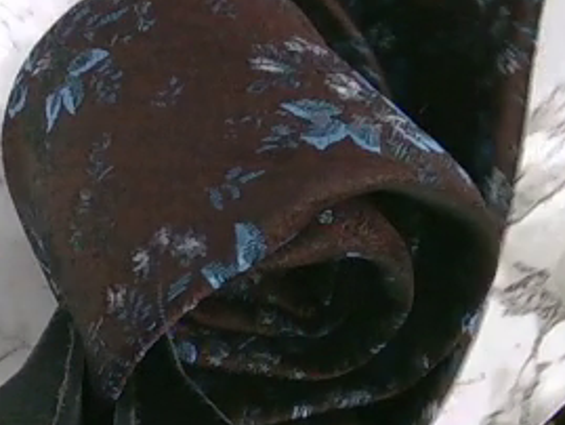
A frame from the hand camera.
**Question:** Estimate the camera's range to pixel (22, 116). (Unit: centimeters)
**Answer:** 13.3 centimeters

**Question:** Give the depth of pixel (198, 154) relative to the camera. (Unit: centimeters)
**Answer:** 10.8 centimeters

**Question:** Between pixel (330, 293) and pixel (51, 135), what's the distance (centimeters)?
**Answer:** 5.6 centimeters

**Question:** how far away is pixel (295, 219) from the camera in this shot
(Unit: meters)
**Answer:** 0.101 meters

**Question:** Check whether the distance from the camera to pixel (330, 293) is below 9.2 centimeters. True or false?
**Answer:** false

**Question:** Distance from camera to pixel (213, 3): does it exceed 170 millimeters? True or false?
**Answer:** false

